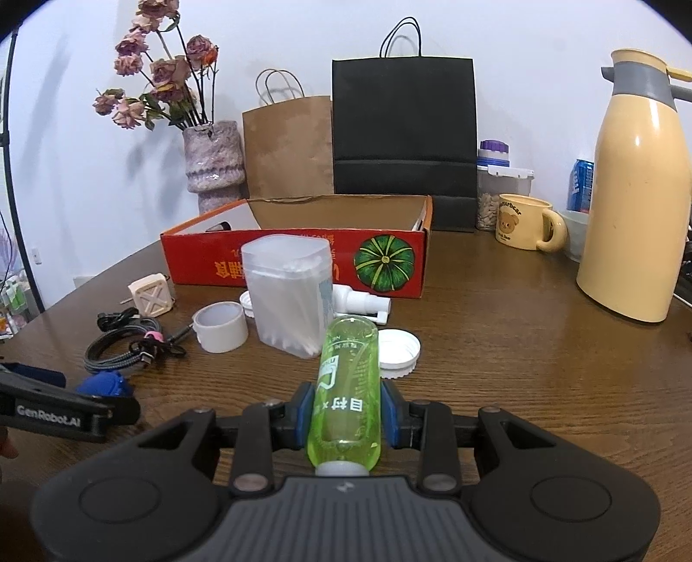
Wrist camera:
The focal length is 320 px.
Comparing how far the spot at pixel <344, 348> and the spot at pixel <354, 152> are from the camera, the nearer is the spot at pixel <344, 348>.
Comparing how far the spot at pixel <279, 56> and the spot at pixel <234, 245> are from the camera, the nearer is the spot at pixel <234, 245>.
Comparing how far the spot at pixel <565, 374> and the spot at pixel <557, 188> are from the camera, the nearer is the spot at pixel <565, 374>.
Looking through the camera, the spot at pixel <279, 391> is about 21.2 cm away.
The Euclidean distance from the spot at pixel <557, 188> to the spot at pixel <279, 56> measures 68.3 cm.
